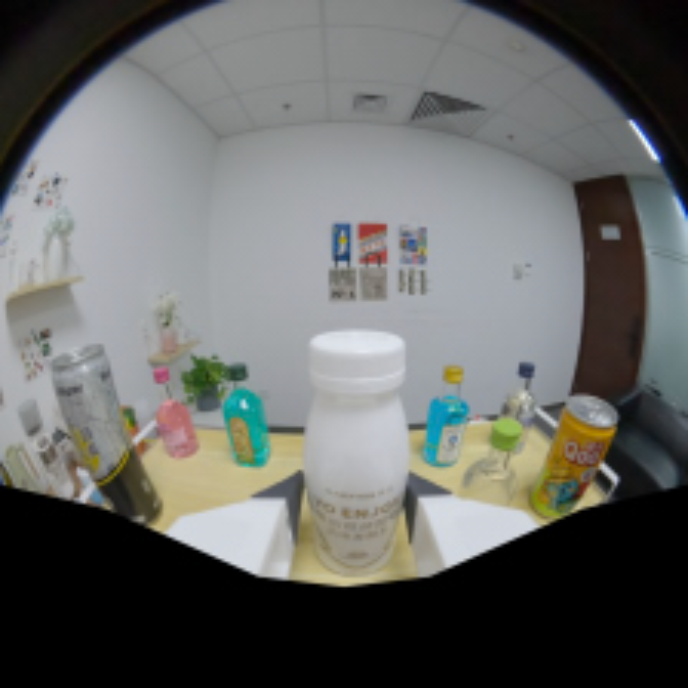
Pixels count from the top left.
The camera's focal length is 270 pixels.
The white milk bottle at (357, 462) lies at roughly 9.9 centimeters from the camera.
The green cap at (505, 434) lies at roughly 12.0 centimeters from the camera.
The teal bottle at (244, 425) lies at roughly 22.2 centimeters from the camera.
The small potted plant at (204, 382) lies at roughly 125.5 centimeters from the camera.
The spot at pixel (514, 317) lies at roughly 196.7 centimeters from the camera.
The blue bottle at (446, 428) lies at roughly 22.0 centimeters from the camera.
